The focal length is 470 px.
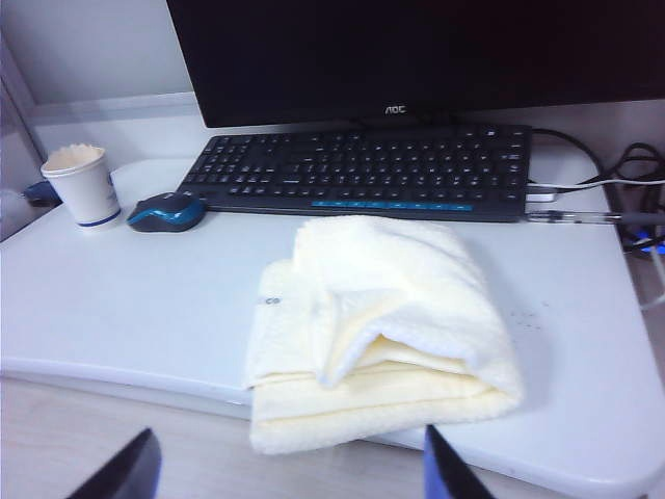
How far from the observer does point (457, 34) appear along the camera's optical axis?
486 millimetres

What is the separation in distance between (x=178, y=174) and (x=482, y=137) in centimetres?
46.4

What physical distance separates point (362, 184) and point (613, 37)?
0.282 metres

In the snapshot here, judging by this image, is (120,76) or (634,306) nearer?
(634,306)

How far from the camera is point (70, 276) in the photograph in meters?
0.536

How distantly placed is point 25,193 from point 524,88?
802mm

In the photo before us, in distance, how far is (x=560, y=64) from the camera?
0.477 meters

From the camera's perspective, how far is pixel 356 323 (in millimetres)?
314

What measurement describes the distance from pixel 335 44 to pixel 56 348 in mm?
418

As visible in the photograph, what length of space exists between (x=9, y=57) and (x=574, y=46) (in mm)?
868

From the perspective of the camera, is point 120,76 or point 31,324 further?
point 120,76

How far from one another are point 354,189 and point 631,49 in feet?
0.992

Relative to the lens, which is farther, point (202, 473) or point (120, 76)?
point (120, 76)

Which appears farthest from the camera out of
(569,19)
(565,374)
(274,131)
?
(274,131)

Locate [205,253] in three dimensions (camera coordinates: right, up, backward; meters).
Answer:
(-0.149, -0.006, -0.529)

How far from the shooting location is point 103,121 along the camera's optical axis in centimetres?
81.8

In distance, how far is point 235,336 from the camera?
40.5 cm

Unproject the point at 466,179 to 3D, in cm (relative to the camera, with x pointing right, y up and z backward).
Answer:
(13.7, 7.4, -50.8)

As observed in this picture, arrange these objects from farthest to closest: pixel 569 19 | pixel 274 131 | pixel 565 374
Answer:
pixel 274 131
pixel 569 19
pixel 565 374

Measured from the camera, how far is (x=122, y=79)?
30.49 inches

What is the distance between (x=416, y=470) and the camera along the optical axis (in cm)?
34.9

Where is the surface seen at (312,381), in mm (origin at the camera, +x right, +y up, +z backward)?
(-18, -91, -322)

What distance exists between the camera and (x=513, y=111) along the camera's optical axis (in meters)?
0.592
